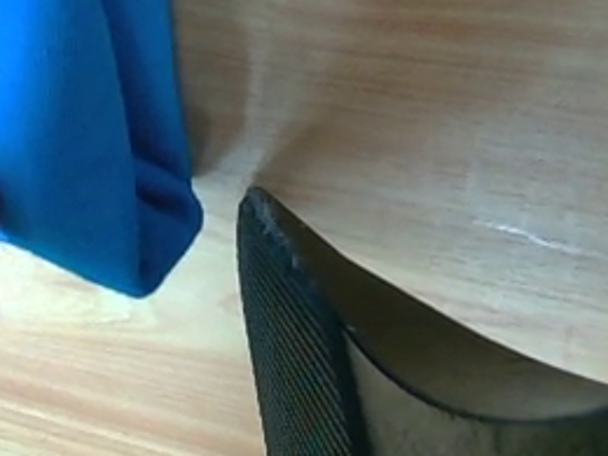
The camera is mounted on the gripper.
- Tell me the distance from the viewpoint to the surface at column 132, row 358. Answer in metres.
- 0.191 metres
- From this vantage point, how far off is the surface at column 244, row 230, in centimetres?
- 15.0 centimetres
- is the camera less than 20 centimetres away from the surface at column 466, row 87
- yep
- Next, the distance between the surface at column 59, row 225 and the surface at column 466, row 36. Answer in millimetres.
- 63 millimetres
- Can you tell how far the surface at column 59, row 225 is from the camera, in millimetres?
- 133 millimetres
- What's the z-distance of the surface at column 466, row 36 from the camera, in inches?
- 4.8 inches
